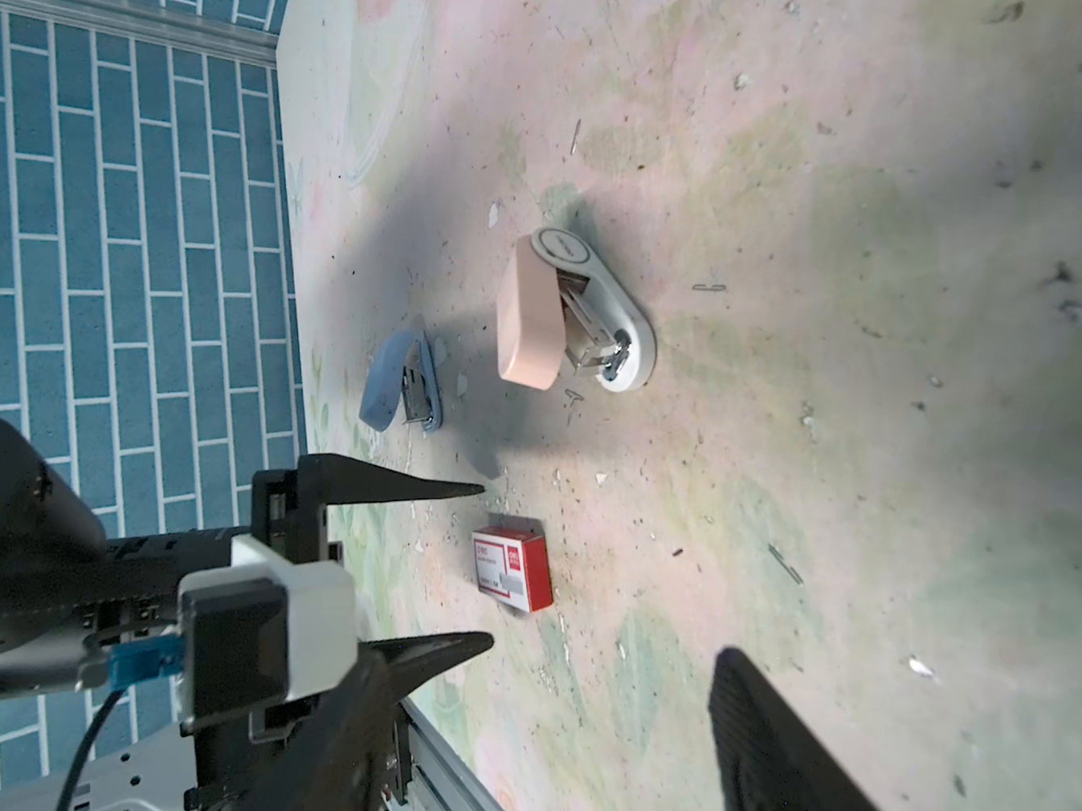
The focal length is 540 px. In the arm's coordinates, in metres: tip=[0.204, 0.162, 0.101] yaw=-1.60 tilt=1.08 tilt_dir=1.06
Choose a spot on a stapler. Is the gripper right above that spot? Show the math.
Stapler: pixel (553, 284)
Going straight down, the gripper lands at: (827, 566)
Error right in the picture ≈ -0.081 m
Error up in the picture ≈ 0.073 m
Picture right, in the arm's axes = (cos(yaw), sin(yaw)) = (cos(-1.60), sin(-1.60)) = (-0.029, -1.000)
Picture up, in the arm's axes = (-sin(yaw), cos(yaw)) = (1.000, -0.029)
Move = error right × picture right + error up × picture up = -0.081 × (-0.029, -1.000) + 0.073 × (1.000, -0.029) = (0.075, 0.079) m
Goal = tip + move = (0.204, 0.162) + (0.075, 0.079) = (0.279, 0.241) m
Length of the move = √(0.075² + 0.079²) = 0.109 m
Lined up (within 0.02 m)? 0.109 ≥ 0.02, so no
